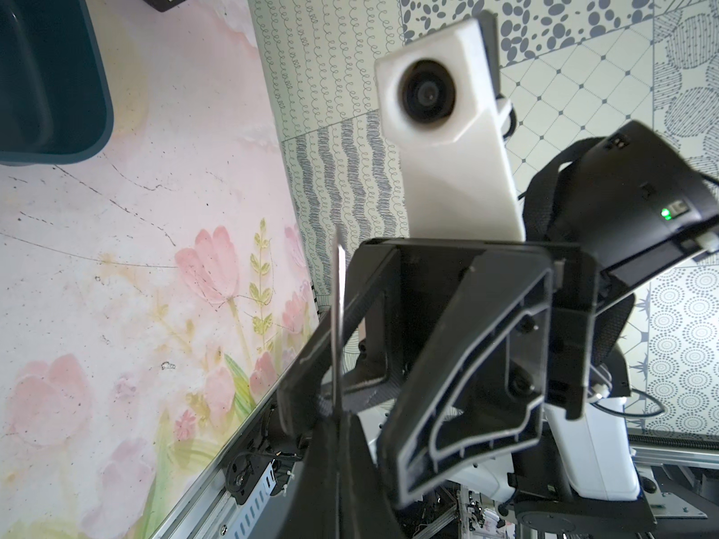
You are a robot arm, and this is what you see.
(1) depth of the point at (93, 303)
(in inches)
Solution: Roughly 10.2 in.
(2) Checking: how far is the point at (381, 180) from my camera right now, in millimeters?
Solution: Roughly 634 mm.
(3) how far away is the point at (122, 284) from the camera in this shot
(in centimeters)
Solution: Roughly 28.5 cm.
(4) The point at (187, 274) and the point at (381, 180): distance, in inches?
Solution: Roughly 16.4 in.
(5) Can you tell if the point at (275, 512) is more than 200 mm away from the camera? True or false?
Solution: True.
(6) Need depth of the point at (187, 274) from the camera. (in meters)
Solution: Roughly 0.359 m.
